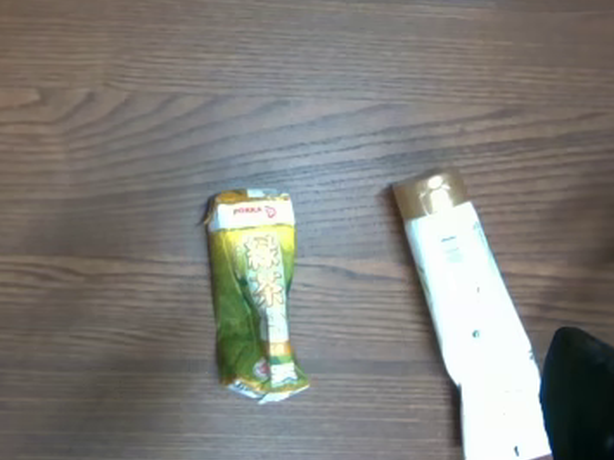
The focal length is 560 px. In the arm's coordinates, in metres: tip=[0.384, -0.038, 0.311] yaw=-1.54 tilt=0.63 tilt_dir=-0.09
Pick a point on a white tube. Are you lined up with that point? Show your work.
White tube: at (479, 329)
Where the gripper would land if it went straight down: (196, 280)
Offset right in the picture ≈ 0.190 m
Offset up in the picture ≈ -0.030 m
Picture right, in the arm's axes = (cos(yaw), sin(yaw)) = (cos(-1.54), sin(-1.54)) = (0.031, -1.000)
Picture up, in the arm's axes = (-sin(yaw), cos(yaw)) = (1.000, 0.031)
Move = offset right × picture right + offset up × picture up = 0.190 × (0.031, -1.000) + (-0.030) × (1.000, 0.031) = (-0.024, -0.191) m
Target = tip + move = (0.384, -0.038) + (-0.024, -0.191) = (0.360, -0.229) m
Distance to move = √((-0.024)² + (-0.191)²) = 0.193 m
Lined up (within 0.02 m)? 0.193 ≥ 0.02, so no
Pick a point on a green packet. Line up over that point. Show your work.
Green packet: at (253, 225)
Where the gripper would land if it went straight down: (196, 280)
Offset right in the picture ≈ 0.035 m
Offset up in the picture ≈ 0.038 m
Picture right, in the arm's axes = (cos(yaw), sin(yaw)) = (cos(-1.54), sin(-1.54)) = (0.031, -1.000)
Picture up, in the arm's axes = (-sin(yaw), cos(yaw)) = (1.000, 0.031)
Move = offset right × picture right + offset up × picture up = 0.035 × (0.031, -1.000) + 0.038 × (1.000, 0.031) = (0.039, -0.034) m
Target = tip + move = (0.384, -0.038) + (0.039, -0.034) = (0.423, -0.072) m
Distance to move = √(0.039² + (-0.034)²) = 0.052 m
Lined up before the move (within 0.02 m)? 0.052 ≥ 0.02, so no
